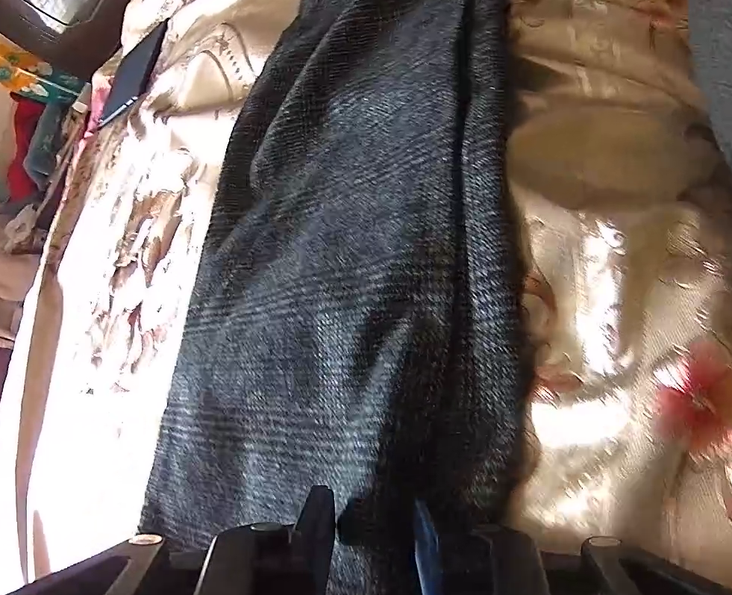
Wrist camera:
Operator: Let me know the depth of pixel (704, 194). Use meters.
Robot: 0.152 m
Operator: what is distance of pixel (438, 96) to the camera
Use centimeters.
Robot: 20.9 cm
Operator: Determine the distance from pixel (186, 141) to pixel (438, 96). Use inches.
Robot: 9.6 in
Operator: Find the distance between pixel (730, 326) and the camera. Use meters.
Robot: 0.118 m
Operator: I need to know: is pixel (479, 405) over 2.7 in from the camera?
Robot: yes
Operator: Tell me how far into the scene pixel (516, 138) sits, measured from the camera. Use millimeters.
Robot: 184 mm
